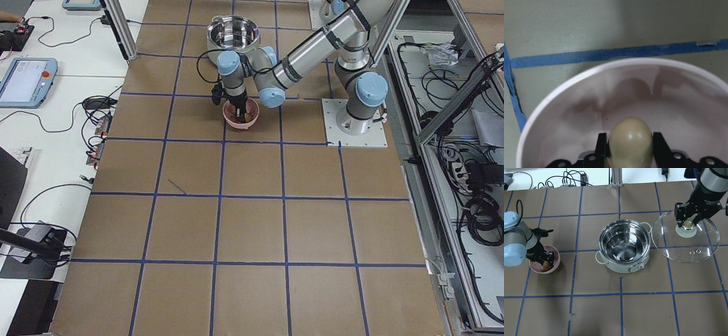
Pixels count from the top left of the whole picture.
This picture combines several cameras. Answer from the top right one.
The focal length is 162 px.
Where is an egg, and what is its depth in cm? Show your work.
Position in the image: (630, 139)
Opposite edges: (608, 142), (652, 142)
Span in pixels = 652 - 608 = 44 px
Real span ≈ 3.8 cm
Depth = focal length * real span / span in pixels = 162 * 3.8 / 44 = 14.0 cm
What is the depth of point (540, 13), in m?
0.132
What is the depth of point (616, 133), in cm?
14.2
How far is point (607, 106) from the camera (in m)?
0.155
